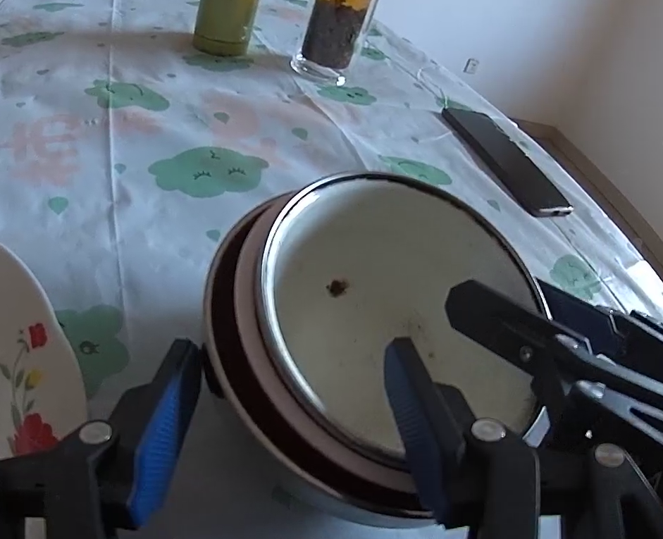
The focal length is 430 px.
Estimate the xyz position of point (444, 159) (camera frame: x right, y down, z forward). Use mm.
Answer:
(98, -93, 353)

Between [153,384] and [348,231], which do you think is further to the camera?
[348,231]

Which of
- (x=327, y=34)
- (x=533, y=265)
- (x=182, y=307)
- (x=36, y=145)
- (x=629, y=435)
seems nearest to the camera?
(x=629, y=435)

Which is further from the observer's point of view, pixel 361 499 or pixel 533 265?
pixel 533 265

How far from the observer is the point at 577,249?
1.092ft

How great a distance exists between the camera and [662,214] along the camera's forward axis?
235.7 cm

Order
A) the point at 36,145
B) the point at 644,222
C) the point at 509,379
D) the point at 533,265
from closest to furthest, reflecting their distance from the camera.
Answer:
1. the point at 509,379
2. the point at 36,145
3. the point at 533,265
4. the point at 644,222

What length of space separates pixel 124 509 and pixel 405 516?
0.217 feet

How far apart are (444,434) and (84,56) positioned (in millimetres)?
389

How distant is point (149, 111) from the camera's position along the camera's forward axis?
0.874 feet

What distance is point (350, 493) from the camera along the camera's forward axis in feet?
0.305

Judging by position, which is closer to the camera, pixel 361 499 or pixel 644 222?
pixel 361 499

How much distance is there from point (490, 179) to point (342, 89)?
0.531 feet

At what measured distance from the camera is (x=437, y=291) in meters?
0.170

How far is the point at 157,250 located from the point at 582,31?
3.221 meters

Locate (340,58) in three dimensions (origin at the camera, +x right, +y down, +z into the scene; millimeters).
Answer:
(12, -203, 380)

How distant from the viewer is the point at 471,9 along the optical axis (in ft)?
6.317

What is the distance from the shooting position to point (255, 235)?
12.7 centimetres

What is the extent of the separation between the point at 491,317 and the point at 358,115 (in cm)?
26.7

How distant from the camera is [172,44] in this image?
357 millimetres

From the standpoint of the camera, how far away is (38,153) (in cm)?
20.6

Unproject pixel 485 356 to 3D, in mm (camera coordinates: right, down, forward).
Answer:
(58, 33, 154)

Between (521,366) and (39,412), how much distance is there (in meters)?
0.142
